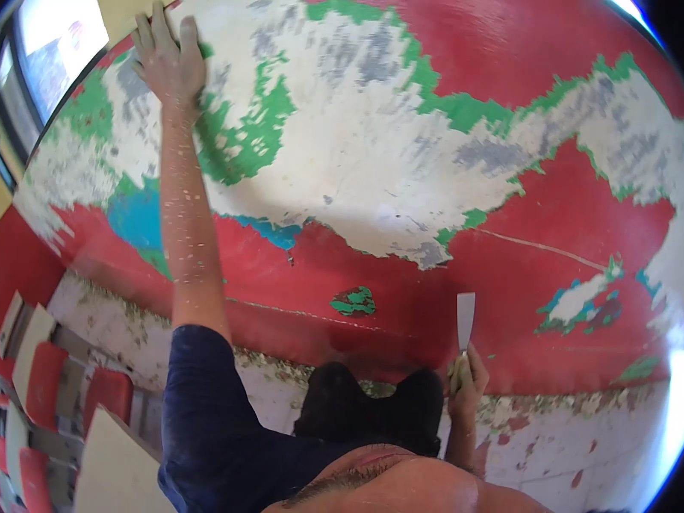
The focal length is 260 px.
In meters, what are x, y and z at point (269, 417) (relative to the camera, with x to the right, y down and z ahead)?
(-0.318, 0.730, 0.996)

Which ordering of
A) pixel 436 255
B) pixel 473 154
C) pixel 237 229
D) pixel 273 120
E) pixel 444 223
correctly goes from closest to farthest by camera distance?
pixel 473 154 < pixel 273 120 < pixel 444 223 < pixel 436 255 < pixel 237 229

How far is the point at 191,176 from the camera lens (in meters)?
0.28

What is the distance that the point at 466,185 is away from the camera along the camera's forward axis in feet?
0.95

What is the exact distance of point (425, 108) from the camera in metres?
0.23

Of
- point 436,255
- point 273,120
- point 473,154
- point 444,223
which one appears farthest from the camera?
point 436,255

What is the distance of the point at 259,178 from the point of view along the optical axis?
0.36 meters

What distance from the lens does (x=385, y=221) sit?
1.218 ft

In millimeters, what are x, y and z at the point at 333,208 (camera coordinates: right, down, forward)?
(-11, -69, 375)

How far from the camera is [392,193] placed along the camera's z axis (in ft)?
1.08

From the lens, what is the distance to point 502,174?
259 mm

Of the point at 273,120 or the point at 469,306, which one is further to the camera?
the point at 469,306

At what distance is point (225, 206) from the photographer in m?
0.43

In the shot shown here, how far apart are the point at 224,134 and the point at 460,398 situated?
0.54 meters

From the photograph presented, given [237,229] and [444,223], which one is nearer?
[444,223]

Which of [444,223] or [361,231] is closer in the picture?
[444,223]

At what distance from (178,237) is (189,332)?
0.12 meters

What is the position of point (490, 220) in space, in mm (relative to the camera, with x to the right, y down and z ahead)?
(202, -50, 314)

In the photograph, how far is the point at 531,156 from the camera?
226mm

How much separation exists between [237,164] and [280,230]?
0.14m

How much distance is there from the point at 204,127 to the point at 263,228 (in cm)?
20.8

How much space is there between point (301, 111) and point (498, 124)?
21.9 cm

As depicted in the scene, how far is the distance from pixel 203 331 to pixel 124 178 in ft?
1.51
